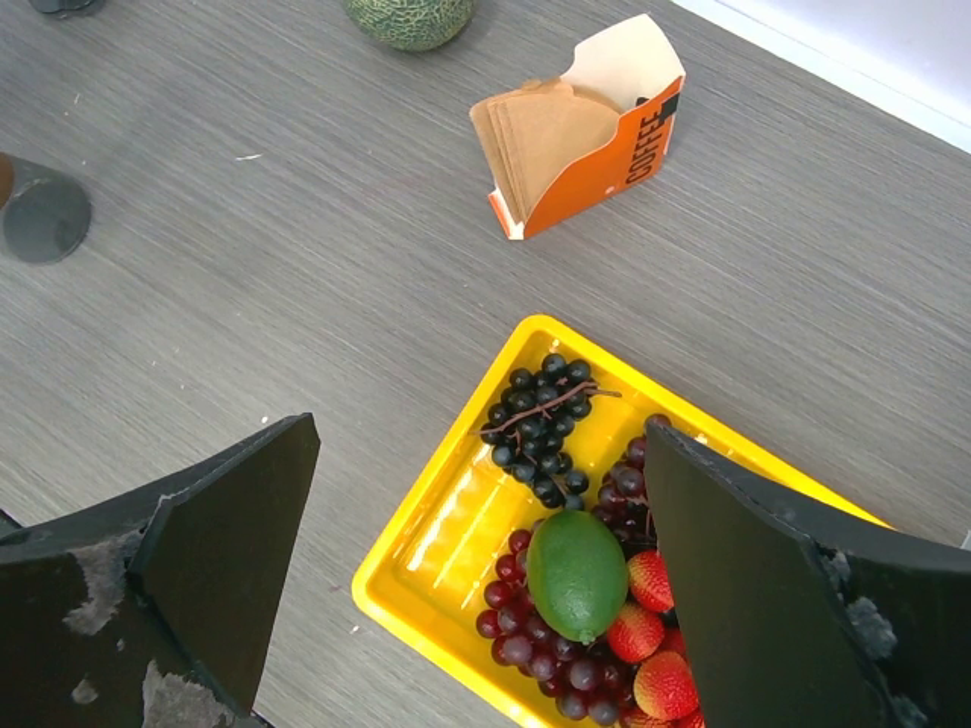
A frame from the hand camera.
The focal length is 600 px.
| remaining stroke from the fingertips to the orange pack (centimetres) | 31.3 |
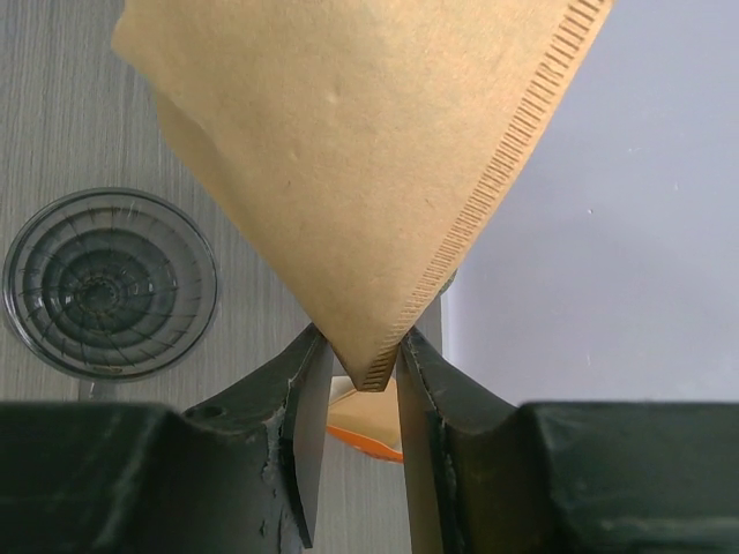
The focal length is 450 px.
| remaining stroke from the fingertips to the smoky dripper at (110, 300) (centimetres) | 9.3 |
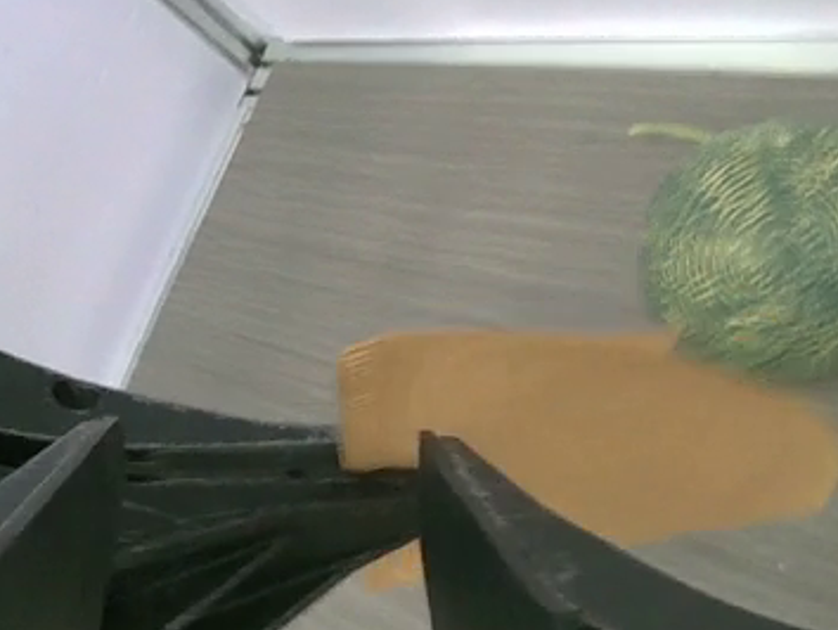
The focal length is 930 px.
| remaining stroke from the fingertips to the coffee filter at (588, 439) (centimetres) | 2.3 |
